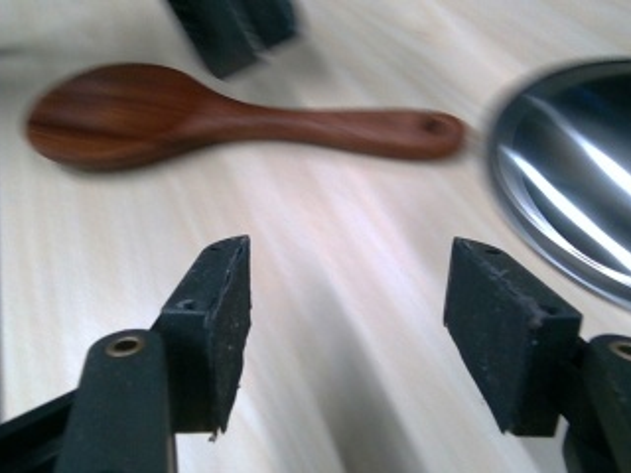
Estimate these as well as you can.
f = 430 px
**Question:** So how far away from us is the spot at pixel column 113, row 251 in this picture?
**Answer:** The camera is 7.0 inches from the spot at pixel column 113, row 251.

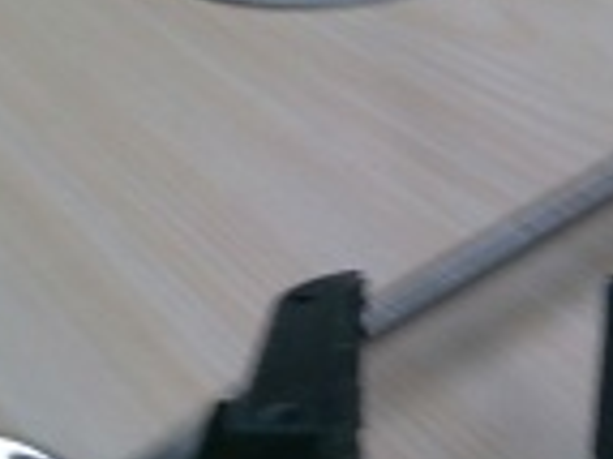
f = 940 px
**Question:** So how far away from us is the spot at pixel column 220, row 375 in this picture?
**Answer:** The camera is 6.6 inches from the spot at pixel column 220, row 375.

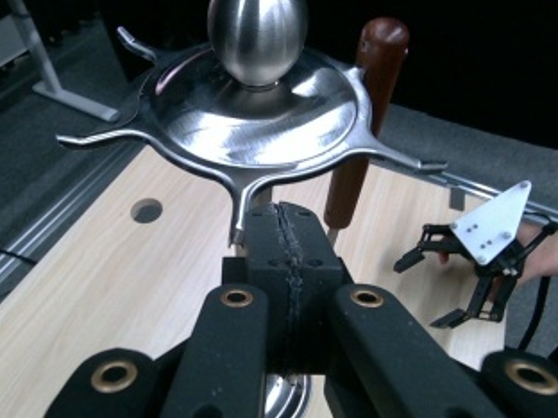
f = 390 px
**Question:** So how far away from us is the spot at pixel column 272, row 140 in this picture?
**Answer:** The camera is 5.4 inches from the spot at pixel column 272, row 140.

